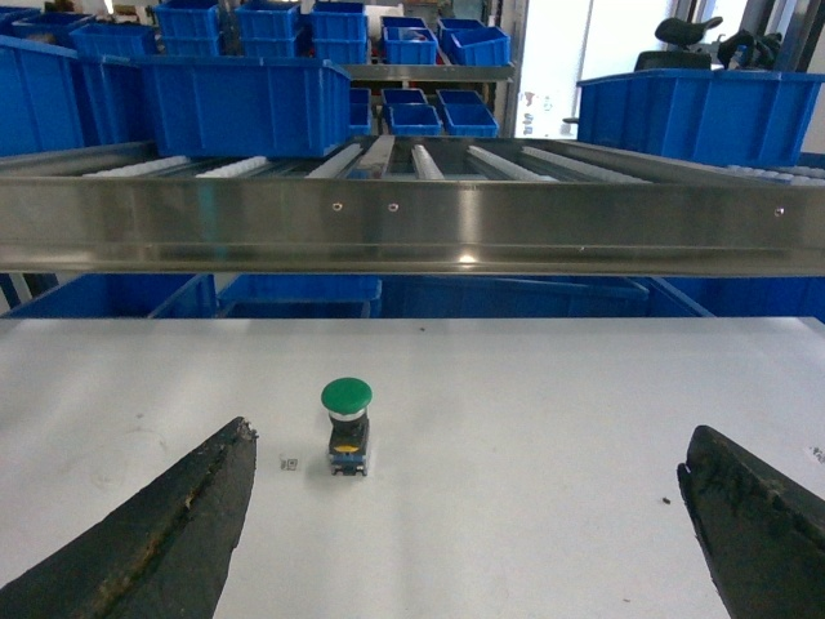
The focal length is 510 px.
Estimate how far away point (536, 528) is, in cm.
37.5
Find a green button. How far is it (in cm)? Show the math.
Location: (344, 396)
Opposite edges: (321, 396), (371, 396)
Size in the image = 371 − 321 = 50 px
Actual size ≈ 3.7 cm
Distance = focal length × actual size / size in the image = 510 × 3.7 / 50 = 37.7 cm
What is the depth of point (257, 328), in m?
0.596
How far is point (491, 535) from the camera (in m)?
0.369
